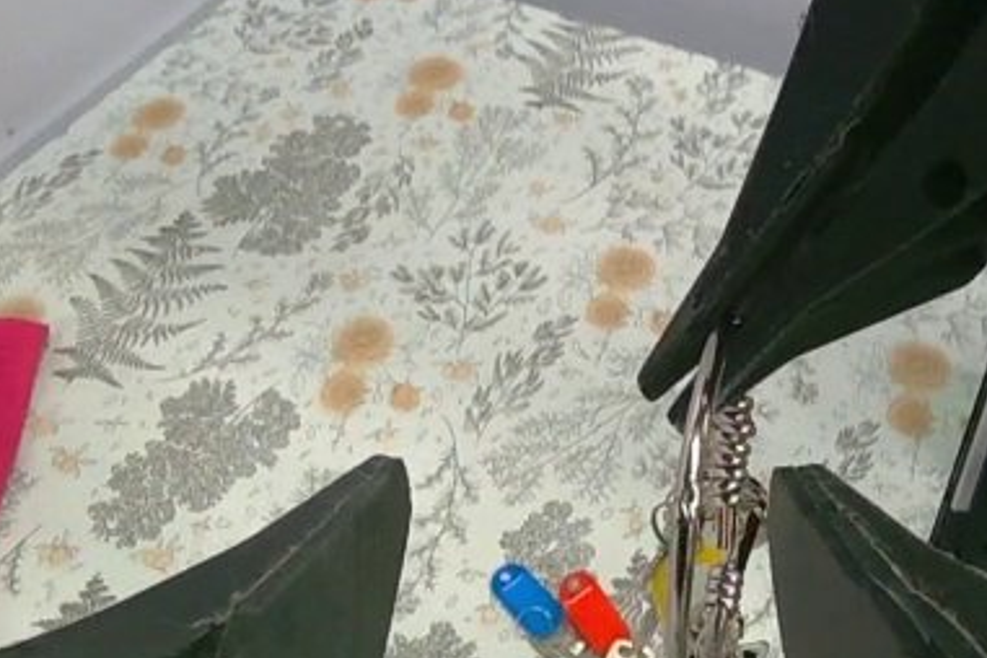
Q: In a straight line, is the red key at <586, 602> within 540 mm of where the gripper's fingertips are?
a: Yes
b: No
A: a
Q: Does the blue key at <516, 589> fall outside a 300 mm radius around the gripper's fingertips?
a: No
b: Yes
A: b
